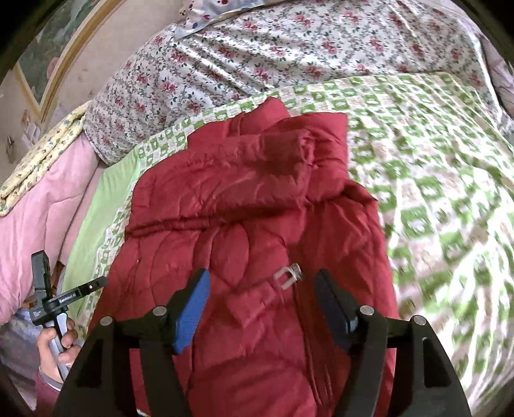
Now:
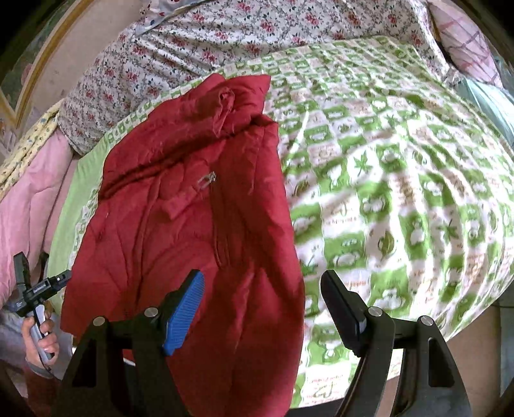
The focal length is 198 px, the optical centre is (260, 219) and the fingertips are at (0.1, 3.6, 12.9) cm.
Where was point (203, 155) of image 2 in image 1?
[277, 229]
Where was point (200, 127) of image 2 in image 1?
[277, 191]
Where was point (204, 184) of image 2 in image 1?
[286, 283]
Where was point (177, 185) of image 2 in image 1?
[240, 265]
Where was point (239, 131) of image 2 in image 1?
[326, 200]
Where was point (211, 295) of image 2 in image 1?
out of view
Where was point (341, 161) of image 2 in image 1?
[447, 276]
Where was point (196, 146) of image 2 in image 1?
[265, 211]
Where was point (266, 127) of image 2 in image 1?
[367, 208]
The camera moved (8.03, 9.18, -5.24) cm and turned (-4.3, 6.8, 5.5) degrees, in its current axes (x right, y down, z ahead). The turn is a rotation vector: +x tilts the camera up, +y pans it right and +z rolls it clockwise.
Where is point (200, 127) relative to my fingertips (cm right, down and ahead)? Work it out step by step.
Same point in image 1: (277, 191)
Lens distortion: too large to triangulate
Estimated depth ≈ 28.0 cm
Right of the camera ≈ -9.5 cm
Down from the camera ≈ -14.7 cm
Offset = (right, down, depth) − fingertips = (-9.5, -14.7, 28.0) − (0.1, 3.6, 12.9) = (-9.6, -18.3, 15.1) cm
Between the fingers? no
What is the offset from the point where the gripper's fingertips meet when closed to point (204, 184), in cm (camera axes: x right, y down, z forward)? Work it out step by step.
Same point in image 1: (286, 283)
Lens distortion: small
Without the rotation = (286, 283) rotated by (4.3, -6.8, -5.5) degrees = (267, 265)
Disparity in y = 265 − 184 = 81 px
Pixels from centre = 265 − 219 = 46 px
Depth = (focal length × move down − pixels from centre × move ahead) / disparity = (198 × 9.18 − 46 × (-5.24)) / 81 = (1817.64 − (-241.04)) / 81 = 2058.68 / 81 = 25.4 cm
Right of the camera ≈ -7.5 cm
Down from the camera ≈ -4.7 cm
Offset = (right, down, depth) − fingertips = (-7.5, -4.7, 25.4) − (0.1, 3.6, 12.9) = (-7.6, -8.3, 12.5) cm
Between the fingers? no
